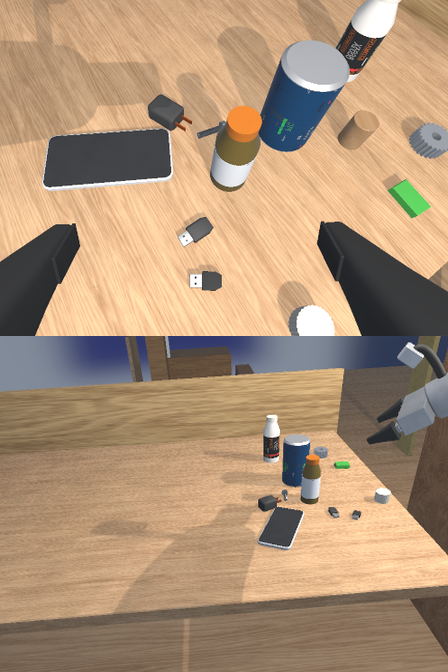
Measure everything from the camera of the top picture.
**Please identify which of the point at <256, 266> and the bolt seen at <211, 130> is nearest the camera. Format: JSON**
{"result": "point at <256, 266>"}

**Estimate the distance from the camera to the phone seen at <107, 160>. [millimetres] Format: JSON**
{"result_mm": 352}

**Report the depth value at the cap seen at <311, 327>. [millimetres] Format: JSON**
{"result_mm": 289}

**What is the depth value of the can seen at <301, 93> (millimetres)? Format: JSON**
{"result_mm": 295}

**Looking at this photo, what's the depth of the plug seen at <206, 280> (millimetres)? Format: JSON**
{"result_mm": 309}

